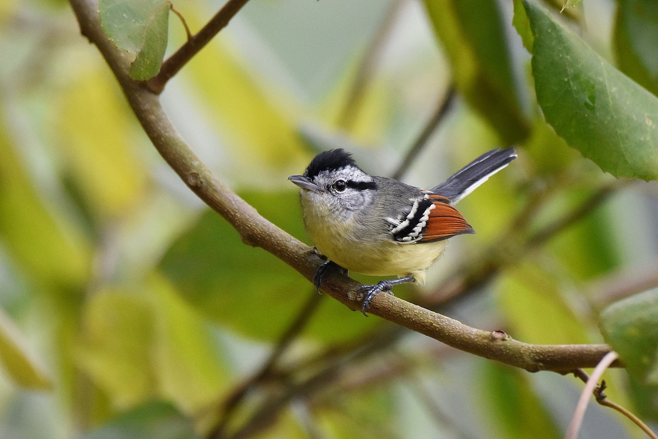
Of pixel 281,122 and the small bird at 385,217, the more distant from the viewpoint is pixel 281,122.
The depth of the green leaf at 250,277 is 43.8 cm.
Between pixel 489,219 and pixel 215,300, the more distant from the lens is pixel 489,219.
The depth at pixel 340,170 is 43.0 cm.
The estimated distance from the small bird at 385,217 to the green leaf at 250,277 is 6.2 cm.
A straight line from pixel 340,170 to pixel 215,300 would be 7.6 cm long.
